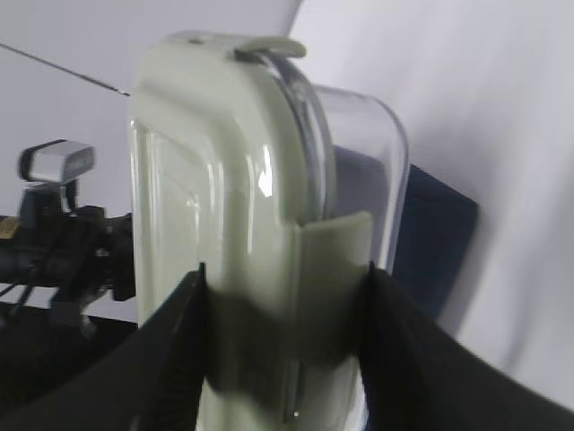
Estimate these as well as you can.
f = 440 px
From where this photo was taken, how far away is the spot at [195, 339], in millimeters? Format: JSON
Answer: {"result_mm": 93}
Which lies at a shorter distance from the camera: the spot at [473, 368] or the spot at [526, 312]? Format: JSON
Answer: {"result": "spot at [473, 368]"}
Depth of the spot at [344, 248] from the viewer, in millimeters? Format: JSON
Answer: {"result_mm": 95}
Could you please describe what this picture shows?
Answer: A close, tilted view shows black gripper fingers around a pale green plastic object with a clear part, with a dark block and a pale surface behind it and dark equipment at the left.
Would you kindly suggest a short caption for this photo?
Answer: Pale green object at the gripper
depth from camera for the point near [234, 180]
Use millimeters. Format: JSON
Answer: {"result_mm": 93}
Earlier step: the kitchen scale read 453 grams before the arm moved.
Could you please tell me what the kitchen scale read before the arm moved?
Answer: 453 grams
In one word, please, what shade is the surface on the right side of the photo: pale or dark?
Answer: Pale
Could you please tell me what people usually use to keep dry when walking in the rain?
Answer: An umbrella or a raincoat
